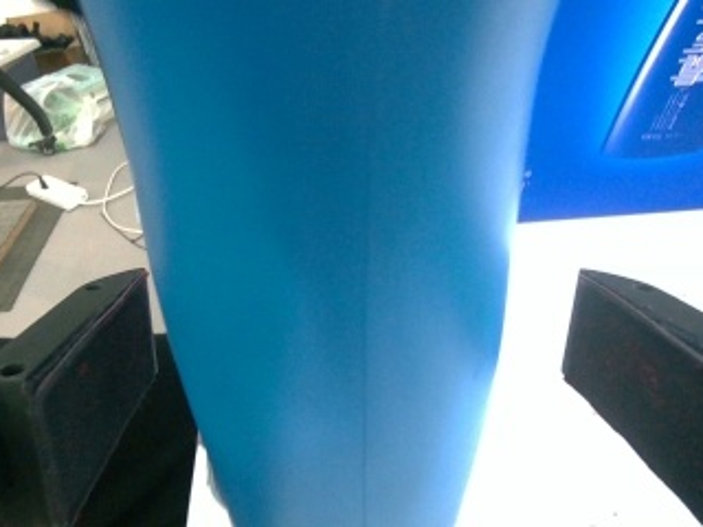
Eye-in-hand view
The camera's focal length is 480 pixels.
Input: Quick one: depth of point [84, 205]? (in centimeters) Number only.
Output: 241.6
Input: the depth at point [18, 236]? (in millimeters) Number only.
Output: 2240
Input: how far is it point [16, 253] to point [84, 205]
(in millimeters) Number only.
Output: 428
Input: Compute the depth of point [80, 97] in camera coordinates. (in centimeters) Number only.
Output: 347.4
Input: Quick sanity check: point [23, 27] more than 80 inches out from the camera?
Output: yes
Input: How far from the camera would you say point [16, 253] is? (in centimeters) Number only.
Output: 212.2
